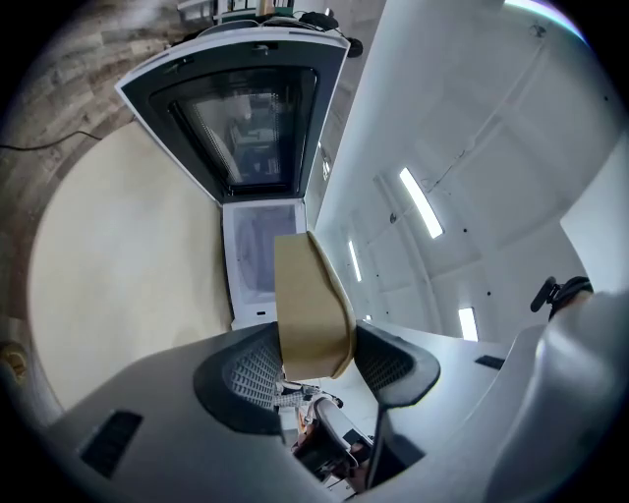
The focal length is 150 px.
Estimate how far from the lens the spot at pixel 395,219 is. -> Relative to the camera, the spot at pixel 395,219 sits at a depth of 2.49 m.
How far are the spot at pixel 402,149 and the container at pixel 305,295 from each other? -> The straight-line distance between the spot at pixel 402,149 and the container at pixel 305,295 is 3.81 m.
Looking at this photo, is the spot at pixel 270,180 or the container at pixel 305,295 farther from where the picture was taken? -> When the spot at pixel 270,180 and the container at pixel 305,295 are compared by camera distance, the farther is the spot at pixel 270,180.
how far away is the spot at pixel 306,143 from the spot at pixel 428,246 -> The distance of the spot at pixel 428,246 from the spot at pixel 306,143 is about 3.15 m.
Which is at less depth: the spot at pixel 306,143 or the spot at pixel 402,149? -> From the camera's viewpoint, the closer of the spot at pixel 306,143 and the spot at pixel 402,149 is the spot at pixel 306,143.
Kindly provide the distance between the spot at pixel 270,180 and the spot at pixel 330,230. -> Taking depth into account, the spot at pixel 270,180 and the spot at pixel 330,230 are 5.37 m apart.
Please determine how far apart the spot at pixel 401,252 and the spot at pixel 395,219 are. -> The spot at pixel 401,252 and the spot at pixel 395,219 are 0.96 m apart.
